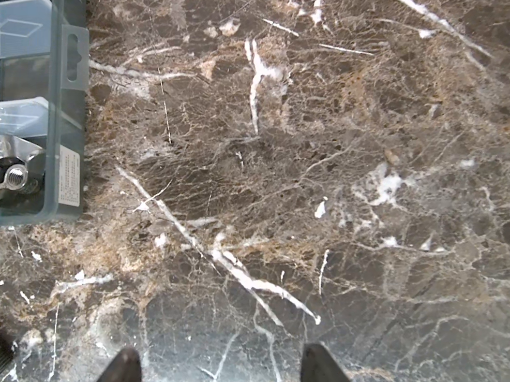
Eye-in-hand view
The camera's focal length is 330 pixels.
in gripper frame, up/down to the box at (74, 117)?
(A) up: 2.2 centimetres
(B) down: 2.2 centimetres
A
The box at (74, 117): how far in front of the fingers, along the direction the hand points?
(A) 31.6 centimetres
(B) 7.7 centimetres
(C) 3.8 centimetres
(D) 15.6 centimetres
D
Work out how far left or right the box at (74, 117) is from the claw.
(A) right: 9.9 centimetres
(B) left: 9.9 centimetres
B
